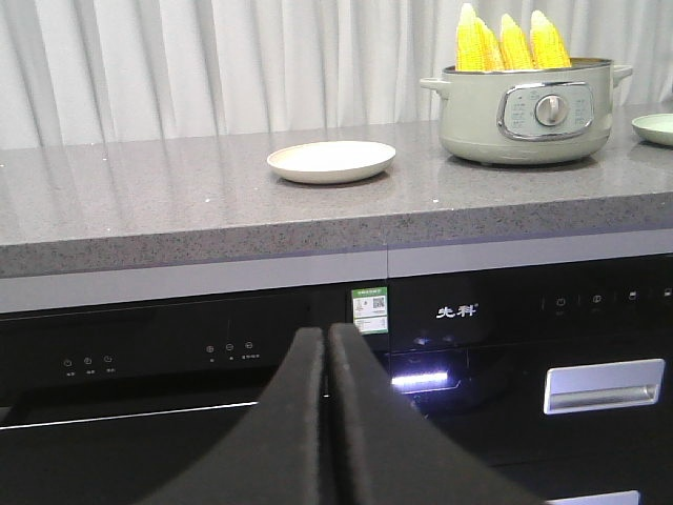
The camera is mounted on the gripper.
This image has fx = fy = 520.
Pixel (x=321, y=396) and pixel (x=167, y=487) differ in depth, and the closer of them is pixel (x=167, y=487).
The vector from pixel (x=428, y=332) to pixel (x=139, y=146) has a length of 75.1 centimetres.
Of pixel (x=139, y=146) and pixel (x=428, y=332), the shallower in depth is pixel (x=428, y=332).
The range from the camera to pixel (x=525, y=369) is 71.0 centimetres.
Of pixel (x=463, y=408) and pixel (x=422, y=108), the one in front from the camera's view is pixel (x=463, y=408).
